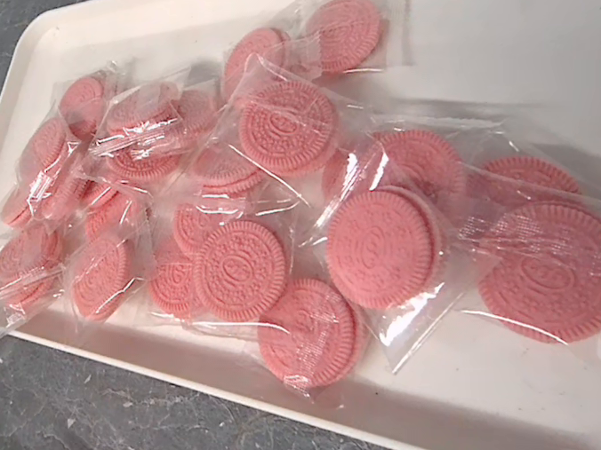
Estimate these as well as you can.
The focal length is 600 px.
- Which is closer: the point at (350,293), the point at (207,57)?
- The point at (350,293).
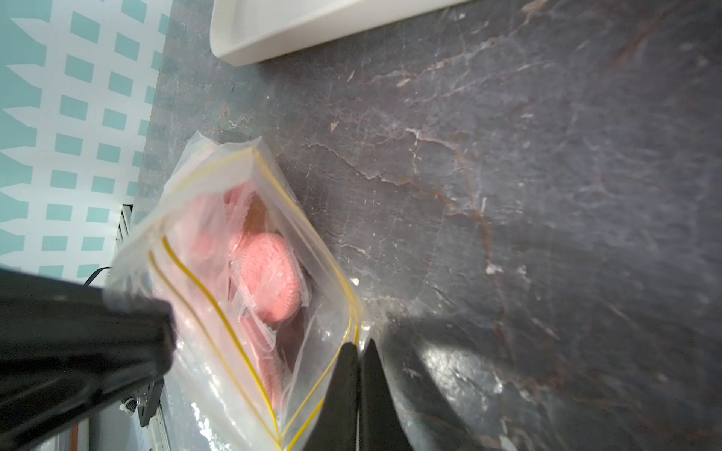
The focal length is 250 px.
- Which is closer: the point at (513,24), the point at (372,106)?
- The point at (513,24).
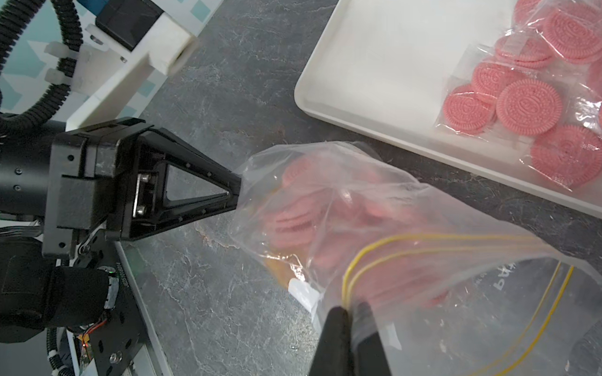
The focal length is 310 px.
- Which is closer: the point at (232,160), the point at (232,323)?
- The point at (232,323).
